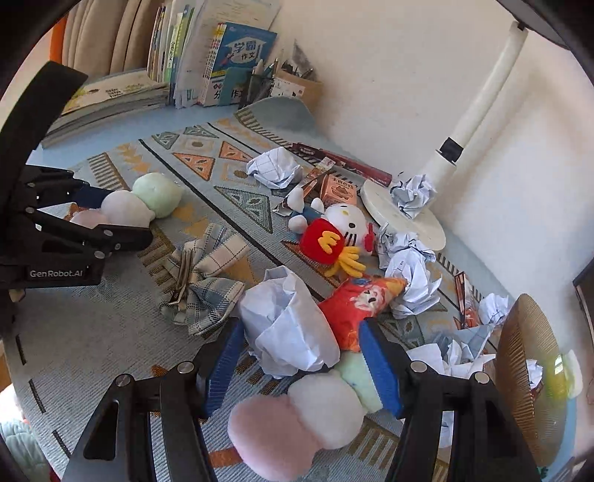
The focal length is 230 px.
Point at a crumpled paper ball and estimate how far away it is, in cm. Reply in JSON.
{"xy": [290, 334], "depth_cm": 10.5}
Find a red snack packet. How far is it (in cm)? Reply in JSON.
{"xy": [353, 304], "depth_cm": 14.8}
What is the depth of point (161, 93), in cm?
31.4
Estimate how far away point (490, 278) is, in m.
0.329
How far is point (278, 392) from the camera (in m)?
0.128
